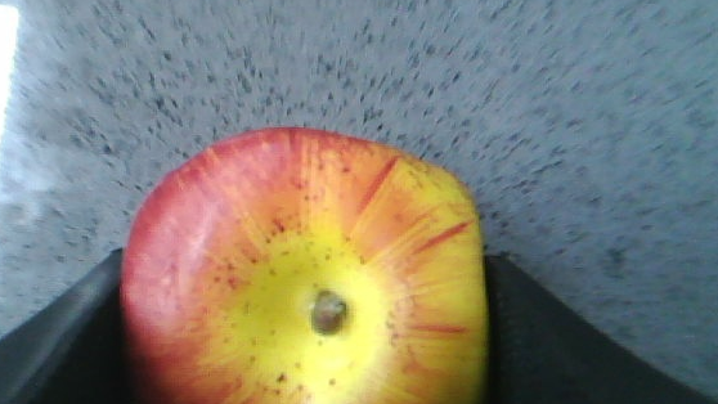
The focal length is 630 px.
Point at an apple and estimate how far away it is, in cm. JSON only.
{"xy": [305, 296], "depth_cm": 9.6}
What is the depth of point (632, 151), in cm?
19.8
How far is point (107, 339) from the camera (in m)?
0.095
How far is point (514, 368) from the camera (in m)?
0.080
